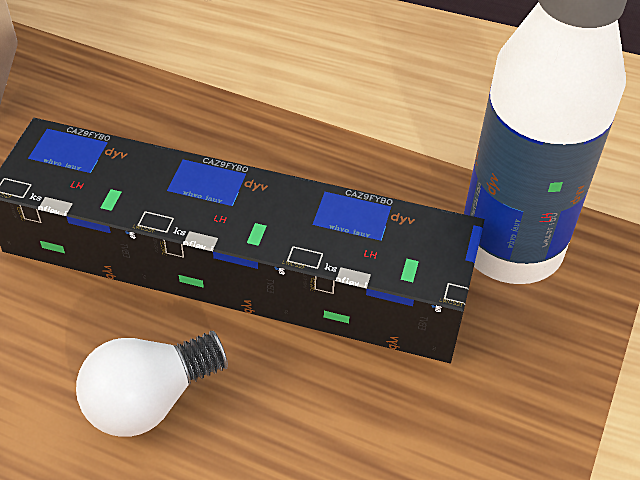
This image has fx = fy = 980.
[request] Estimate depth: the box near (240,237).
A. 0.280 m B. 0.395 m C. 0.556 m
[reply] B
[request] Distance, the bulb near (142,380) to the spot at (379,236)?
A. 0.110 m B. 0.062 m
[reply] A
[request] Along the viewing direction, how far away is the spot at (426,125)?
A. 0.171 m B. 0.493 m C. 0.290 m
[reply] B
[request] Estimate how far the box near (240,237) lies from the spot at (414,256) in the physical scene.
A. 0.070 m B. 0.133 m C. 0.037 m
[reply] A
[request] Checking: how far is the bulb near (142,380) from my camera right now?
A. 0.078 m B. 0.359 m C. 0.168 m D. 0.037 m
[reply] B
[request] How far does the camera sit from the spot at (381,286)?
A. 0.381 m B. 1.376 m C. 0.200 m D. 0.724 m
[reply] A
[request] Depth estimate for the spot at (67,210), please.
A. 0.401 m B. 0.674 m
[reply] A
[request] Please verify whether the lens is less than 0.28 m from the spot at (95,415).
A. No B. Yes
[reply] A
